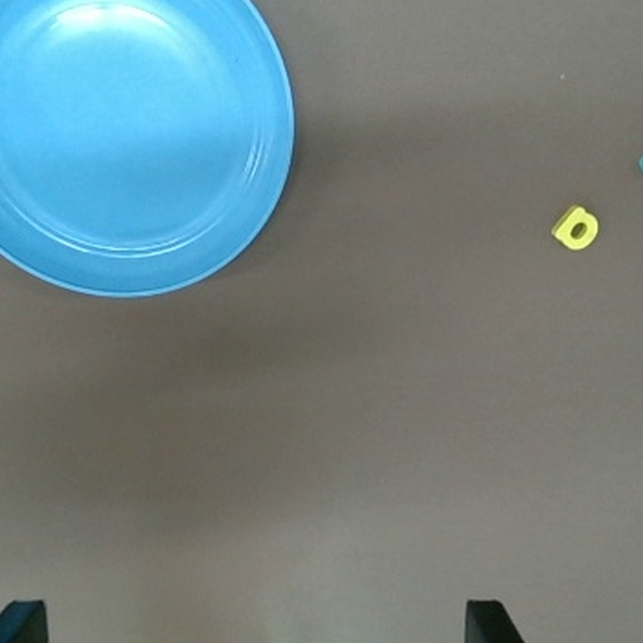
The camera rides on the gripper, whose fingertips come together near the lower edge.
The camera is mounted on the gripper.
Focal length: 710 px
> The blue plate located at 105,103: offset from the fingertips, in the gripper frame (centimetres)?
10.0 cm left; 17.8 cm up; 24.4 cm forward.
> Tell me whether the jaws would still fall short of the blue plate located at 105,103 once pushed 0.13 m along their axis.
Yes.
